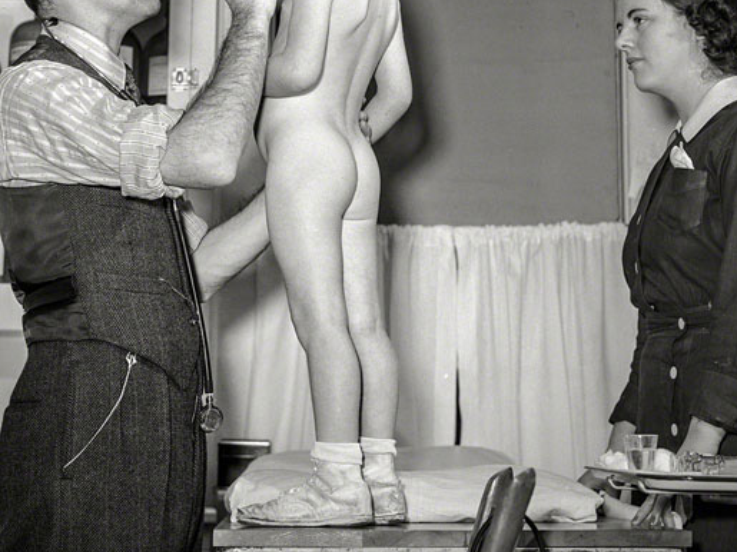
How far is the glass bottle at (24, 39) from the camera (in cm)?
288.9
